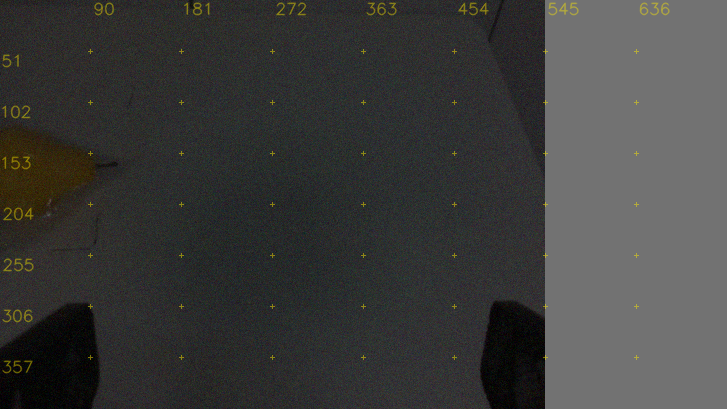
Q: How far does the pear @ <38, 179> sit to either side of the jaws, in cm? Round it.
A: left: 19 centimeters
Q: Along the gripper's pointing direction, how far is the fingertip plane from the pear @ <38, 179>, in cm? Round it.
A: 31 centimeters
